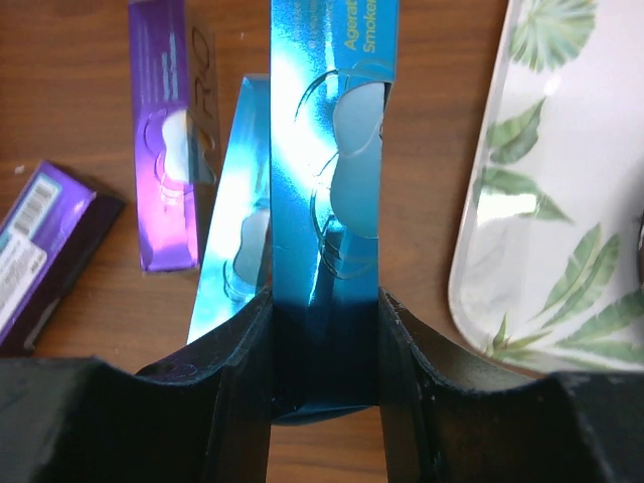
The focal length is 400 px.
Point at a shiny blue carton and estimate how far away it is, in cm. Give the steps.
Position in the image: (334, 45)
Opposite edges: (272, 207), (377, 207)
Span in the image = 377 - 272 = 105 px
True span ≈ 3.3 cm
Distance = focal length * true span / span in the image = 400 * 3.3 / 105 = 12.6 cm
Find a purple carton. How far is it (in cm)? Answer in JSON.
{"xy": [173, 72], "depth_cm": 25.8}
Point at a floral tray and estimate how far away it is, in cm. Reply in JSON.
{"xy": [546, 299], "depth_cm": 26.7}
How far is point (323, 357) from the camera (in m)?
0.13
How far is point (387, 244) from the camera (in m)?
0.28
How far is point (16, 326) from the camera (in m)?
0.27
